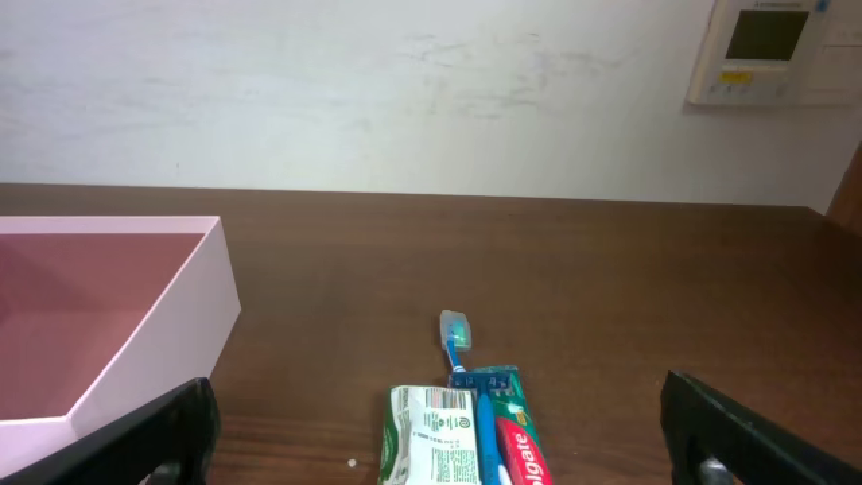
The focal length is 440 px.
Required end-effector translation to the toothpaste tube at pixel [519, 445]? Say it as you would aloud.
right: two inches, then down: six inches, then forward: four inches
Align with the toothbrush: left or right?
right
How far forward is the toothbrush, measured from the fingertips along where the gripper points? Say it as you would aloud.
eight inches
